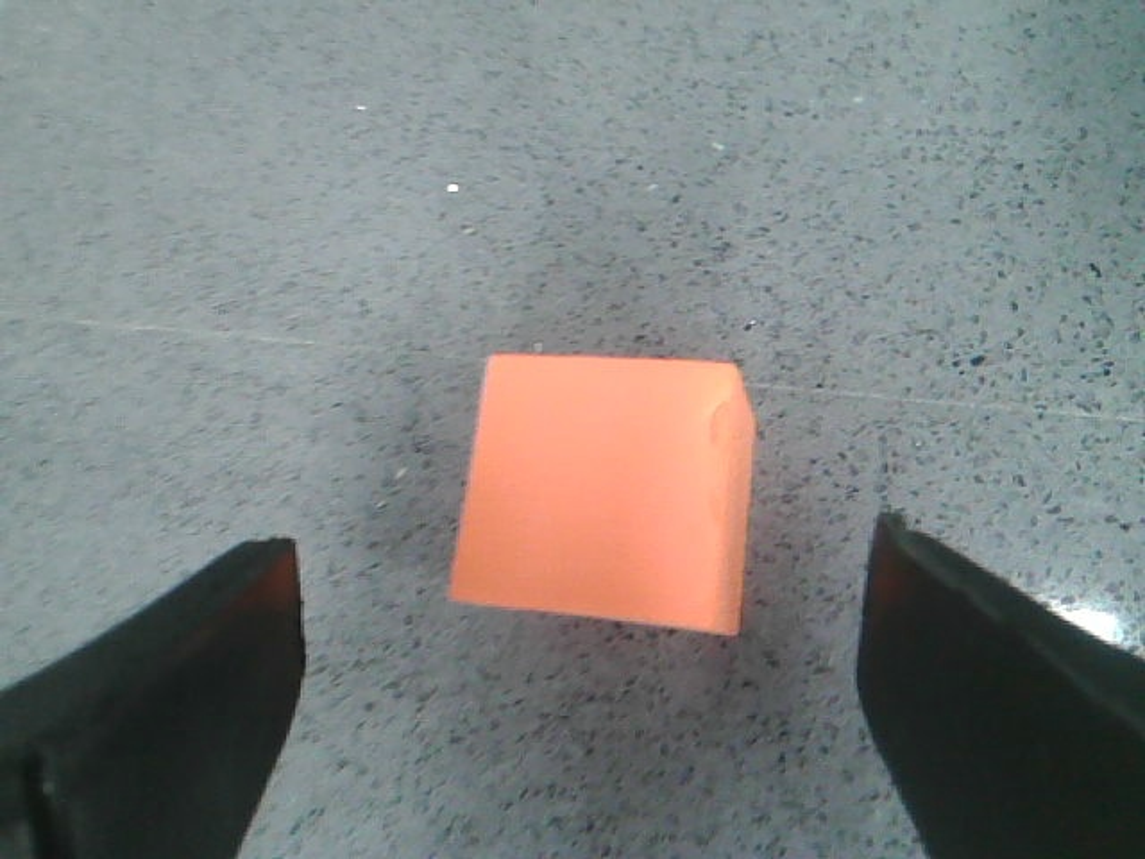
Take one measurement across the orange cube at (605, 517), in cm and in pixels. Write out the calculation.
Real size ≈ 6.0 cm
Opposite edges: (594, 616), (625, 358)
Apparent size = √((625 - 594)² + (616 - 358)²) = 260 px
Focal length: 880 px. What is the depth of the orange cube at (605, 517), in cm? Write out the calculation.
Depth = focal length · real size / apparent size = 880 · 6.0 / 260 = 20.3 cm
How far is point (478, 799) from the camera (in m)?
0.246
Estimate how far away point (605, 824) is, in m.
0.236
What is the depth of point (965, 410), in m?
0.242
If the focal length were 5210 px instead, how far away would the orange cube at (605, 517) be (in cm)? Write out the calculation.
Depth = focal length · real size / apparent size = 5210 · 6.0 / 260 = 120.2 cm
